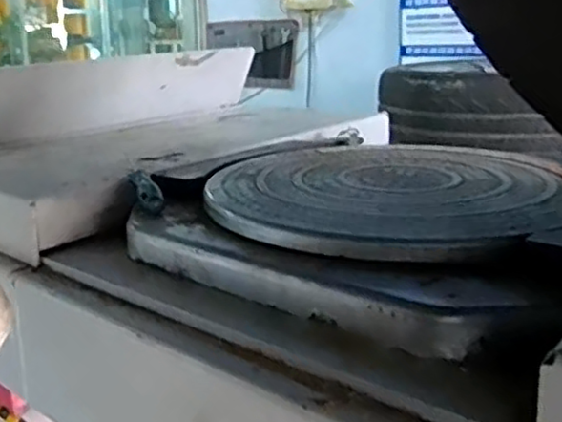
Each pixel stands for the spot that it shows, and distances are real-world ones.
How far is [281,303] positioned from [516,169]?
280 mm

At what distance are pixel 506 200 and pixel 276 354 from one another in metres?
0.23

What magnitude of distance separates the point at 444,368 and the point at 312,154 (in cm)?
35.2

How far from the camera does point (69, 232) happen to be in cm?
57.3

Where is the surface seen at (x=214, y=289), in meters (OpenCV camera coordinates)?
(-0.049, 0.056, 0.488)

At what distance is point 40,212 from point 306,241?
0.772 feet

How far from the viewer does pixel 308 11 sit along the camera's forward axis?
279.7cm

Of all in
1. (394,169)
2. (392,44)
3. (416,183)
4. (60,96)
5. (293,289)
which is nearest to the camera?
(293,289)

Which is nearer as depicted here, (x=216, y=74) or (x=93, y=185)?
(x=93, y=185)

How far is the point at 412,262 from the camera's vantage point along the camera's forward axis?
44.5 cm

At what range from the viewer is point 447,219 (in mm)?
482

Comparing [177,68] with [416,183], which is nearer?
[416,183]

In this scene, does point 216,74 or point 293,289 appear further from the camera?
point 216,74

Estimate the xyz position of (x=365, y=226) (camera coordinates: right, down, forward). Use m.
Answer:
(0.057, 0.010, 0.472)

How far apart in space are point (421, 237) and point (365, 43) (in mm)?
2296

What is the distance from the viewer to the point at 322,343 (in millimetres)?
408

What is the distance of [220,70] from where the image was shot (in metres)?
1.05

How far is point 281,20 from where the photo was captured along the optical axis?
9.424 ft

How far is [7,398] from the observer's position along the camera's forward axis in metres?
2.60

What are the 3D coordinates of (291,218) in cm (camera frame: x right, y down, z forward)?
(0.7, 0.5, 49.3)

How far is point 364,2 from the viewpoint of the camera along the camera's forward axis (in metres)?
2.64

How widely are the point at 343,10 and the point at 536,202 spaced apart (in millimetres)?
2334

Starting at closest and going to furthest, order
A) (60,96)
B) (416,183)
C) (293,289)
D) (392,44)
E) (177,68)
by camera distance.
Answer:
1. (293,289)
2. (416,183)
3. (60,96)
4. (177,68)
5. (392,44)
